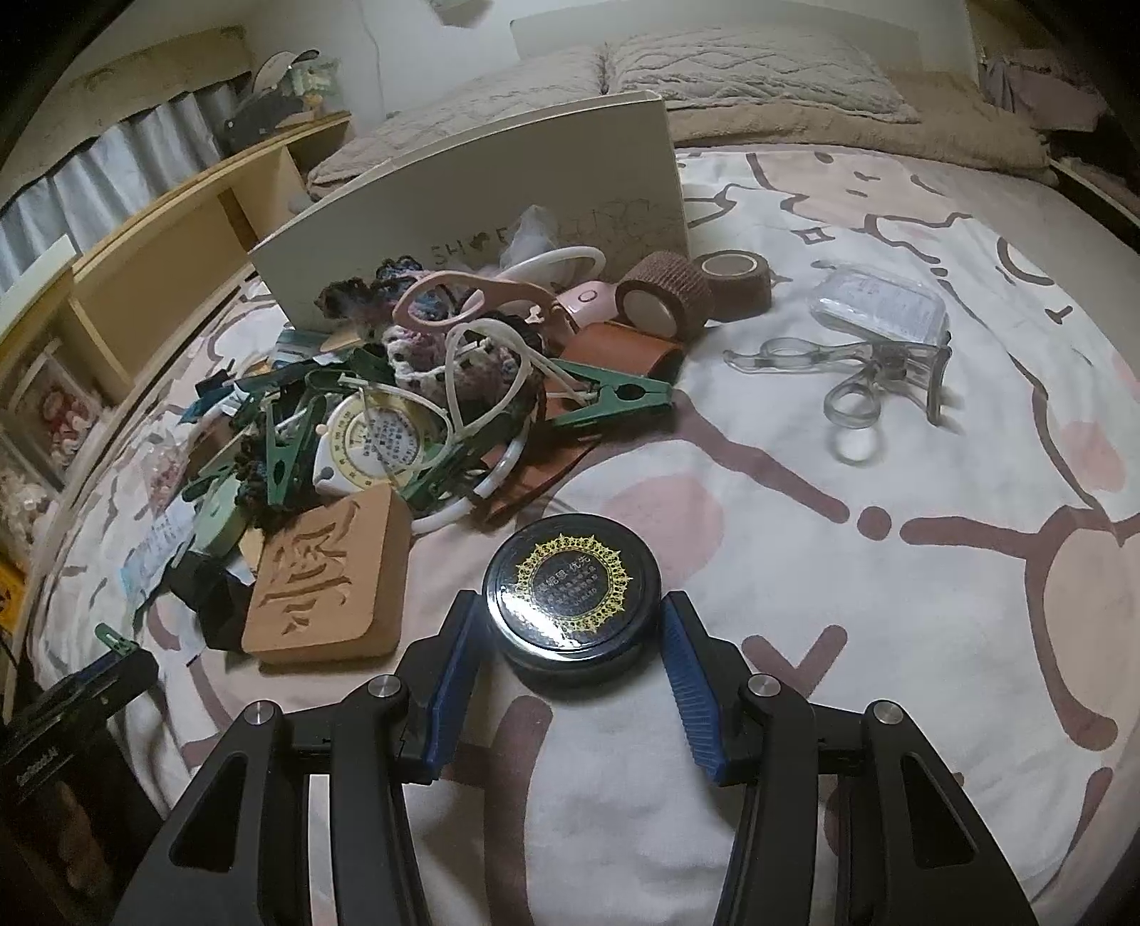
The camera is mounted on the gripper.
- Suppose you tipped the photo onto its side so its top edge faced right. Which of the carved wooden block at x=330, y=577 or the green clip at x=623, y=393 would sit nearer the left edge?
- The carved wooden block.
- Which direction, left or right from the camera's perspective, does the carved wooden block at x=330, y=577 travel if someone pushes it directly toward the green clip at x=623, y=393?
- Right.
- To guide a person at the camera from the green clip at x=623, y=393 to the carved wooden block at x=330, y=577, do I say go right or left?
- Left.
